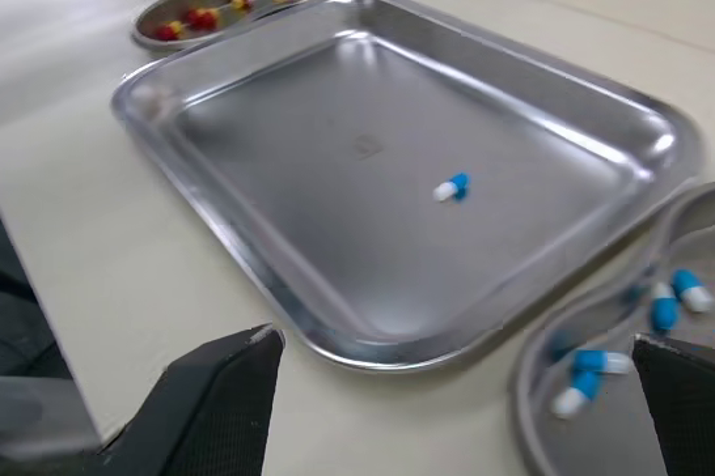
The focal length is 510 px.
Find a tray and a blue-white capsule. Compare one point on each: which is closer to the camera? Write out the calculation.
Tray: at (309, 131), depth ≈ 30.9 cm
Blue-white capsule: at (688, 288), depth ≈ 19.7 cm
Compare the depths: 19.7 < 30.9
Answer: blue-white capsule
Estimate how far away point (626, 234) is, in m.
0.196
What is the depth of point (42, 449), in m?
0.346
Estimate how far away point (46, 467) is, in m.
0.346
